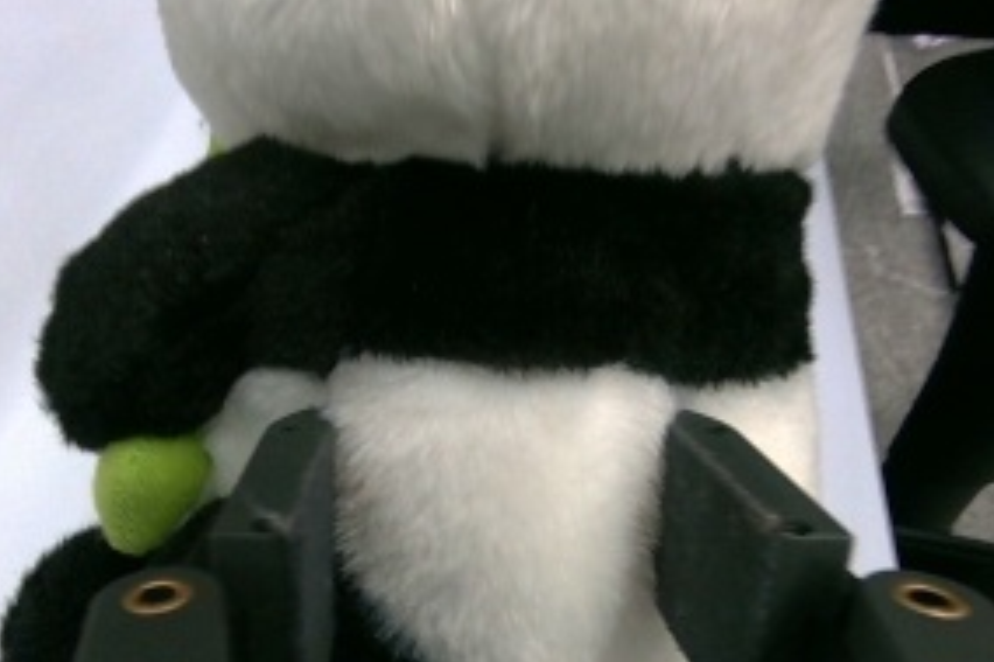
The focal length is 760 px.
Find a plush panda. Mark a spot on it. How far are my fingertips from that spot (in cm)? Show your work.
Where the fingertips would meet: at (491, 463), depth ≈ 11.4 cm
Plush panda: at (470, 257), depth ≈ 11.3 cm
Forward = object depth − fingertip depth = 11.3 − 11.4 = -0.1 cm
Right of the fingertips ≈ -0.3 cm
Down from the fingertips ≈ -3.1 cm
Distance = √(forward² + right² + down²) = √((-0.1)² + (-0.3)² + (-3.1)²) = 3.1 cm
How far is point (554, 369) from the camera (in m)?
0.114
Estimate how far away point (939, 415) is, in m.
0.385
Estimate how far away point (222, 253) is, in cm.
11.0
